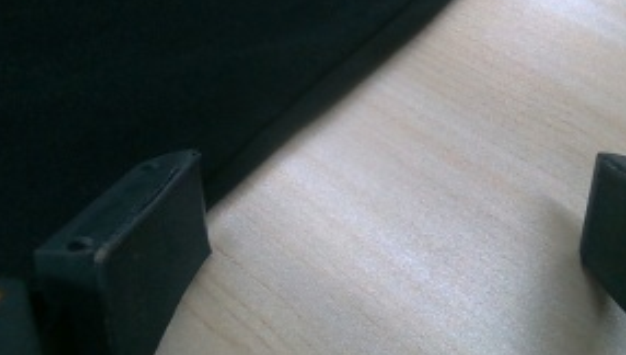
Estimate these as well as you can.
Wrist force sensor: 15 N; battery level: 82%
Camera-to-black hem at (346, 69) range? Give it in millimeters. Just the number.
126
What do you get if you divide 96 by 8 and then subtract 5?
You get 7.
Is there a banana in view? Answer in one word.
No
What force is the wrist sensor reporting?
The wrist sensor is reporting a force of 15 N.
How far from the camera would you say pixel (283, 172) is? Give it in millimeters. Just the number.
117
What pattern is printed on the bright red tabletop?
The tabletop isn't bright red; it is a pale surface with a wood-like grain.
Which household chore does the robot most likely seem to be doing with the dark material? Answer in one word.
Folding
